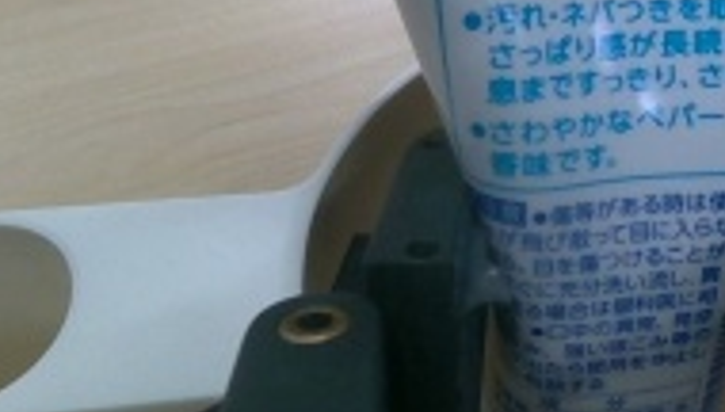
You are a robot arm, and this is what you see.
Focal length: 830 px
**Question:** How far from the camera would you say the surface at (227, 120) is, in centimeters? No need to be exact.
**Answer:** 23 cm, roughly.

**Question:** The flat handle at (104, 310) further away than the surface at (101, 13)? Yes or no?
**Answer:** no

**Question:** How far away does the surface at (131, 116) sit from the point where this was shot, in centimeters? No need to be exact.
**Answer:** It's roughly 23 cm from the lens.

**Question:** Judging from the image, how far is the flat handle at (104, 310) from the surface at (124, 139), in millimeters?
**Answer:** They're about 146 mm apart.

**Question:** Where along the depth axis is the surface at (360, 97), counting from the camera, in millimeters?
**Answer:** Roughly 230 mm.

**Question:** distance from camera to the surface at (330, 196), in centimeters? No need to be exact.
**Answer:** I'd say 8 cm.

